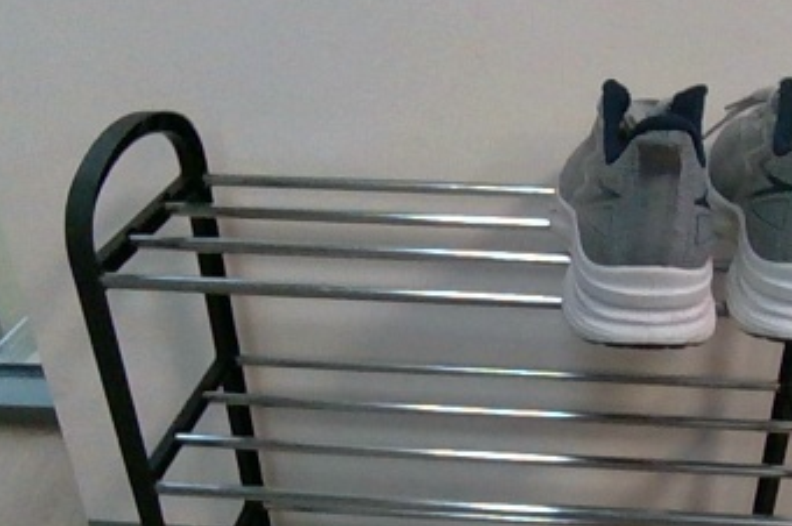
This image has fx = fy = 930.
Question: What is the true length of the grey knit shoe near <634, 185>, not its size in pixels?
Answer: 5.5 in

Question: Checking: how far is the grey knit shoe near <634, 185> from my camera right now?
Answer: 18.1 in

